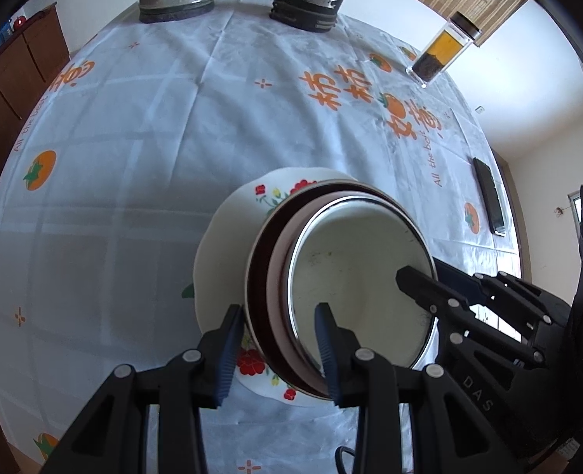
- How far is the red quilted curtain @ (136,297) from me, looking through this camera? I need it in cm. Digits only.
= red quilted curtain not visible
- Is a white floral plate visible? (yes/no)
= yes
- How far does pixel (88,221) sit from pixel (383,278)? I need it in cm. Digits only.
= 25.4
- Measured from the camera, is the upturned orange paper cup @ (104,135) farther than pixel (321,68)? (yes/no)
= not found
